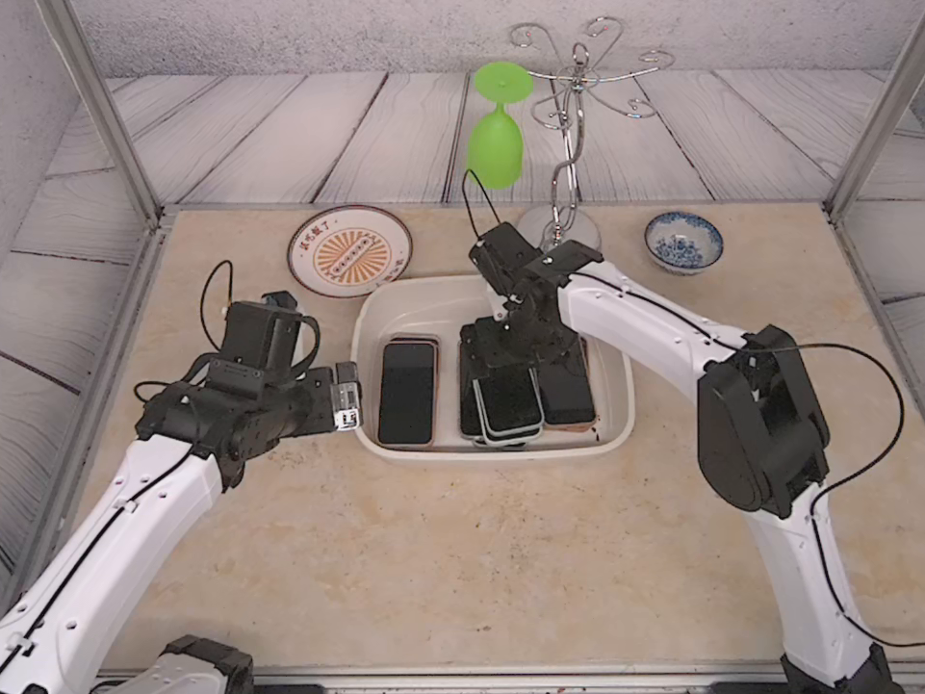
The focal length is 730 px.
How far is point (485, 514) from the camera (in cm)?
89.7
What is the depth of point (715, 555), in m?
0.862
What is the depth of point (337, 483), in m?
0.924
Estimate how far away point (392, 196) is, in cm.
126.4
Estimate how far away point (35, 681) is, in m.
0.402
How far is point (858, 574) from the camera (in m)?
0.848
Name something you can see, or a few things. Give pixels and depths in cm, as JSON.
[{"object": "green plastic wine glass", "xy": [494, 160], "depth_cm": 99.7}, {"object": "orange patterned round plate", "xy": [346, 251], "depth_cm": 117.6}, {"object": "blue white porcelain bowl", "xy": [681, 243], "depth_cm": 116.8}, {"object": "metal glass rack stand", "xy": [555, 219], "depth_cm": 116.0}]
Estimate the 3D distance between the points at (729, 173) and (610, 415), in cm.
51.5
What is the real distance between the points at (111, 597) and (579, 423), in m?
0.633
